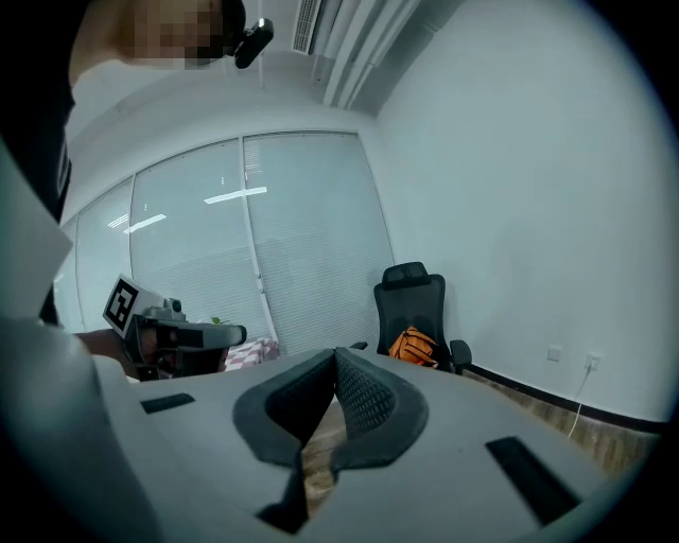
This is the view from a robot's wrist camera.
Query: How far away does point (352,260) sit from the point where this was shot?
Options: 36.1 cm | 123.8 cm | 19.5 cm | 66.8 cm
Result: 123.8 cm
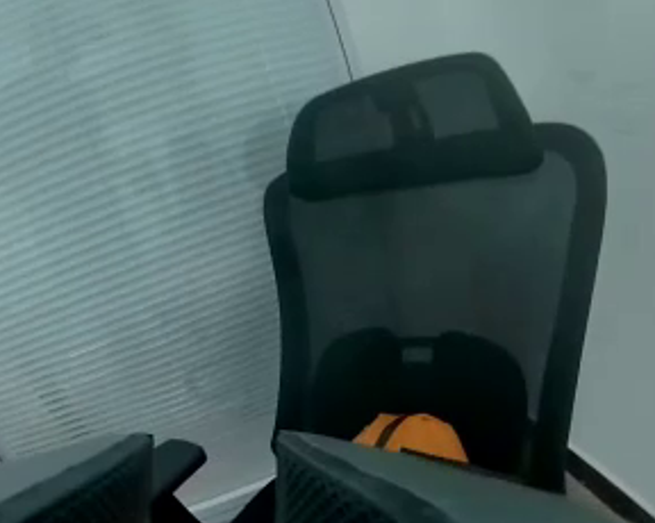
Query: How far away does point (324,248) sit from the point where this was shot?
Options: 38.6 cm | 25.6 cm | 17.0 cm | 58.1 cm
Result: 58.1 cm
